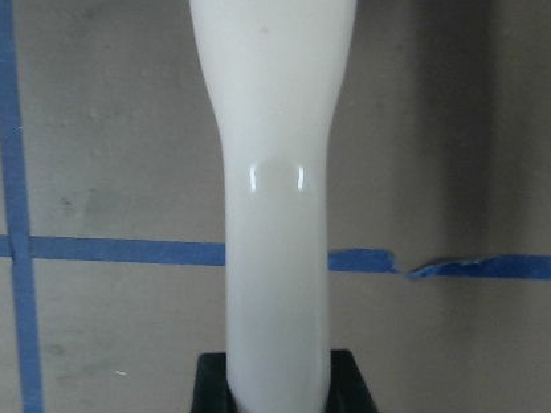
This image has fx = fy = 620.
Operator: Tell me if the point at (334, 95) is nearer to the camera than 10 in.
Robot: Yes
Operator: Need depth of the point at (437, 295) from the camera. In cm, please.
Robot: Around 25.3 cm.
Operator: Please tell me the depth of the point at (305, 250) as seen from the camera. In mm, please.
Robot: It's roughly 134 mm from the lens.
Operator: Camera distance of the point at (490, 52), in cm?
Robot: 22.5 cm.
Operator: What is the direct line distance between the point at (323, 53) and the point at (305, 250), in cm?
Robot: Estimated: 4.3 cm.
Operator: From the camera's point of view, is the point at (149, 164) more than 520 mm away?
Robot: No
